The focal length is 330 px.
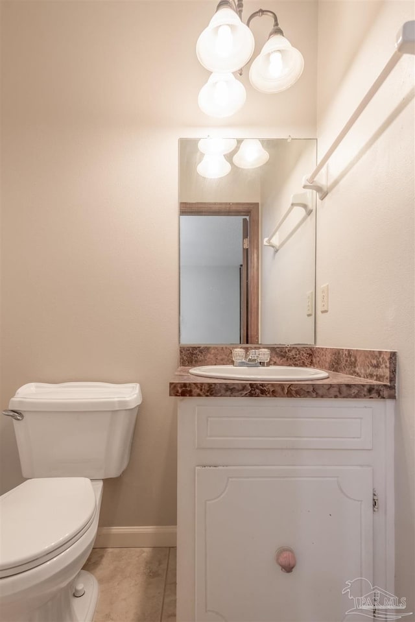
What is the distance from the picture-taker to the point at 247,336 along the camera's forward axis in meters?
1.48

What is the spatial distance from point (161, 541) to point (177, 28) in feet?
7.45

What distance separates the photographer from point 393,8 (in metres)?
0.89

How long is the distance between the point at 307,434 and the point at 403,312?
41 centimetres

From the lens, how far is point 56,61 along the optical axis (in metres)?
1.48

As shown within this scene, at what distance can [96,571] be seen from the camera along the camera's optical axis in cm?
128

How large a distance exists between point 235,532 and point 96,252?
1181 mm

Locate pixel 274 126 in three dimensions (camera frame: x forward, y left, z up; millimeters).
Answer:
(1514, -307, 842)

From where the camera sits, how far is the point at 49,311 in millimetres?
1464

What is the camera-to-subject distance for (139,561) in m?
1.34

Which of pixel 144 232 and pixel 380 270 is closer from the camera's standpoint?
pixel 380 270

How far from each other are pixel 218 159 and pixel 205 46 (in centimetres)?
41

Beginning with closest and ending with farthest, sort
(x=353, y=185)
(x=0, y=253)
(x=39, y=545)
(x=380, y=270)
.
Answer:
(x=39, y=545)
(x=380, y=270)
(x=353, y=185)
(x=0, y=253)

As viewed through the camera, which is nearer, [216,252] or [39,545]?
[39,545]

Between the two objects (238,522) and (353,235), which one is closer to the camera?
(238,522)

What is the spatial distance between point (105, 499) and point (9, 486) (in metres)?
0.42

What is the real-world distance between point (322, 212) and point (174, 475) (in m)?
1.32

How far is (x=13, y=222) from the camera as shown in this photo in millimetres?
1469

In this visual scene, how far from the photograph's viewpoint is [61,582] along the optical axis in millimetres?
824

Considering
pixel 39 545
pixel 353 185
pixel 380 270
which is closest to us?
pixel 39 545

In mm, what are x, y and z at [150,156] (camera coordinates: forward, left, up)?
(1482, 257, 691)

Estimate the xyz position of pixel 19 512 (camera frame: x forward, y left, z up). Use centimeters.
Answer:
(91, 52, -55)

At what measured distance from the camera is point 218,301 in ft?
4.83
